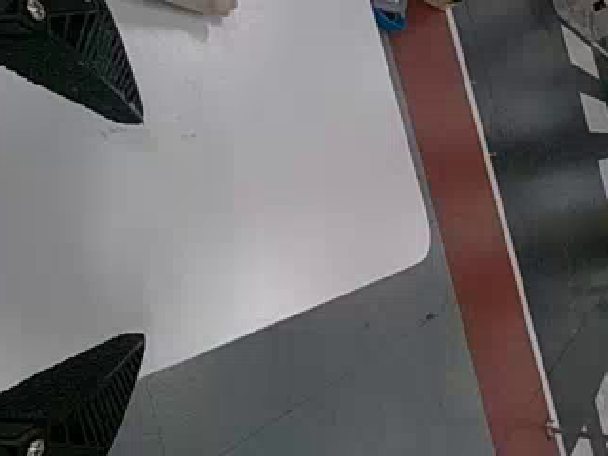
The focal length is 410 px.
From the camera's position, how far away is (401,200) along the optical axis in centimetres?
43.0

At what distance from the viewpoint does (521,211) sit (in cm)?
302.2

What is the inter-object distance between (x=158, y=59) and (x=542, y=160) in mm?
4038

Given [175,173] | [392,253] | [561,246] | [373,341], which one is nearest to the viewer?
[175,173]

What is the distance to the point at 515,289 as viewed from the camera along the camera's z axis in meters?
2.684

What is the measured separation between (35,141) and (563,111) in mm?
5397

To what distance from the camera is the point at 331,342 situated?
1.476 meters

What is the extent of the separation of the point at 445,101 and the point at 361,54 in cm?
227.8

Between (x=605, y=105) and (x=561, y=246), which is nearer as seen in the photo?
(x=561, y=246)

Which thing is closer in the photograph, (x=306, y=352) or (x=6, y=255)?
(x=6, y=255)

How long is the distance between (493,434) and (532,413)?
1.839ft

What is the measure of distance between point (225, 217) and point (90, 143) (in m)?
0.092

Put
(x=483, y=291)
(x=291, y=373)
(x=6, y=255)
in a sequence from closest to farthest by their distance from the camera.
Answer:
(x=6, y=255)
(x=291, y=373)
(x=483, y=291)

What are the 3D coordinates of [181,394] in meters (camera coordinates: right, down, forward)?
(-0.321, 0.435, 1.081)

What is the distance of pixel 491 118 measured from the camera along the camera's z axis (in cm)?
295.6

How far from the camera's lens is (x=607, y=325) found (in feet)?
13.092

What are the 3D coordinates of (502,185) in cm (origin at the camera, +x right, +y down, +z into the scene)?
(138.6, -29.9, 285.4)

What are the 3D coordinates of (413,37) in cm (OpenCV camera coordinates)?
(62.8, -109.8, 234.9)

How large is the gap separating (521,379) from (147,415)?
2.300 meters

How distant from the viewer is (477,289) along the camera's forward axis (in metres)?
2.306

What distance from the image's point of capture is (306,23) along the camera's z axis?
0.381 m

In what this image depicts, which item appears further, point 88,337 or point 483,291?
point 483,291

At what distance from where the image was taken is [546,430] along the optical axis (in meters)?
2.570
